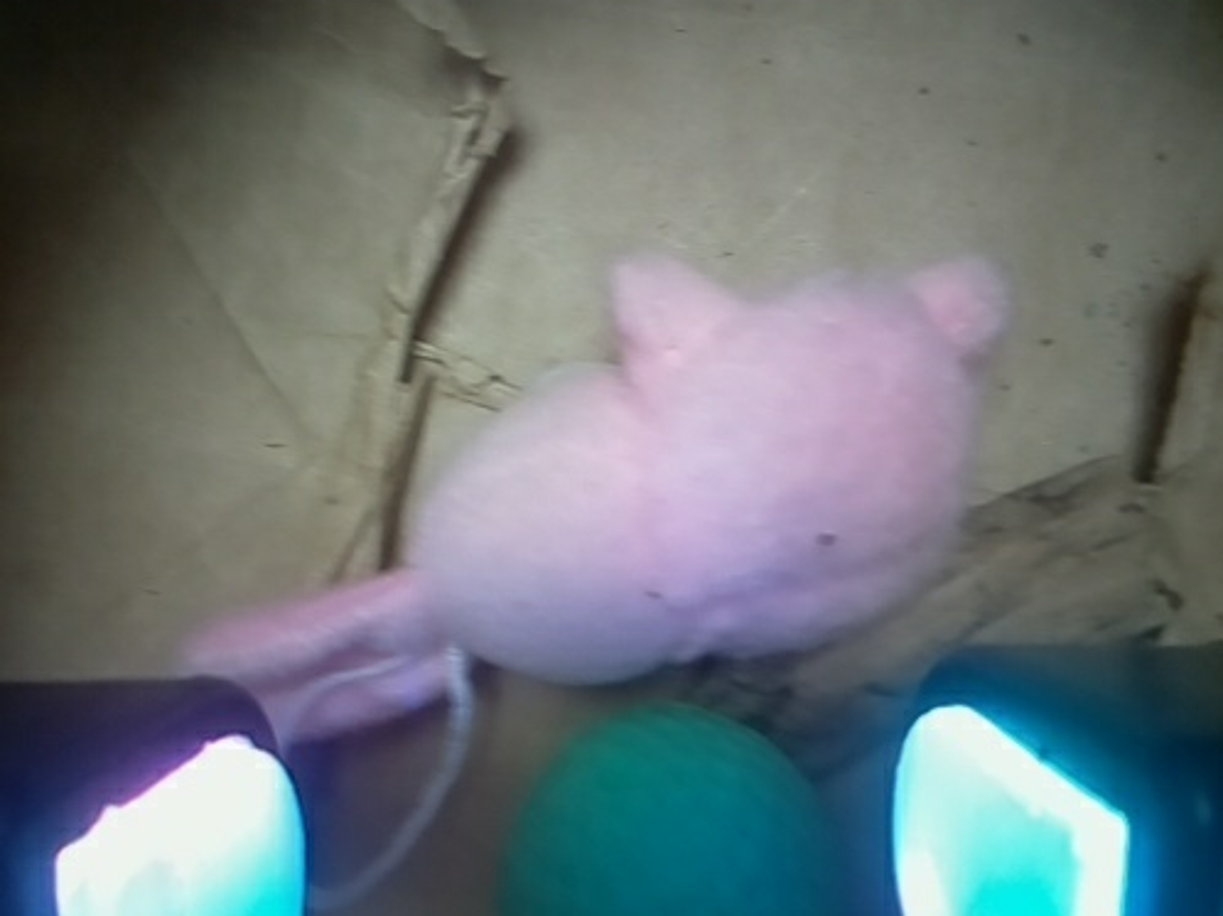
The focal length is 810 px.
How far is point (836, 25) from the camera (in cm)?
11.2
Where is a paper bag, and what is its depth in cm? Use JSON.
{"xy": [170, 212], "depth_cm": 12.1}
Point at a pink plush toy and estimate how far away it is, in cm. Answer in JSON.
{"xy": [715, 499], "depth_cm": 7.9}
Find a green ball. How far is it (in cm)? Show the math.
Pixel: (661, 865)
Endpoints: (504, 864), (836, 864)
Apparent size = 836 − 504 = 332 px
Physical size ≈ 3.7 cm
Depth = focal length × physical size / apparent size = 810 × 3.7 / 332 = 9.0 cm
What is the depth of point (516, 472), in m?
0.082
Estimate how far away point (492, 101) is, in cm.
10.8
